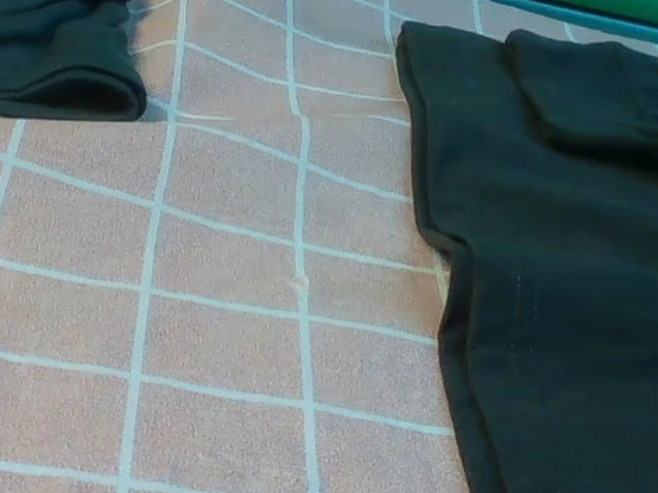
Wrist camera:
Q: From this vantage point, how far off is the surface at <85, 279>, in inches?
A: 14.5in
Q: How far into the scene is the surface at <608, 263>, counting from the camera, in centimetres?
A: 43.1cm
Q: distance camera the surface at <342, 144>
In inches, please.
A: 18.9in
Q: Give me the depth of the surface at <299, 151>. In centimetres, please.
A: 46.8cm
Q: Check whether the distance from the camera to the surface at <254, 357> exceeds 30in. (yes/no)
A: no
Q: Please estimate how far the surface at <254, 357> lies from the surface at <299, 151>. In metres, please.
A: 0.129m
